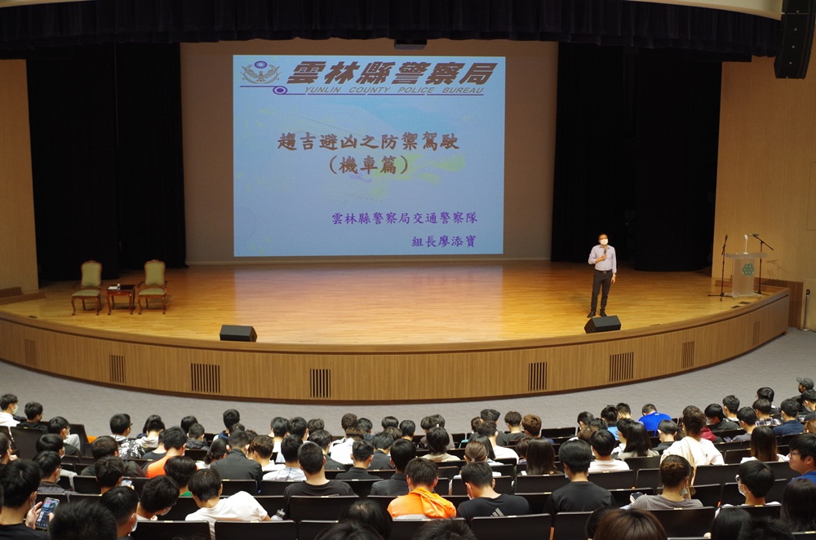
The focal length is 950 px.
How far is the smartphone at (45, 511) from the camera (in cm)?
508.1
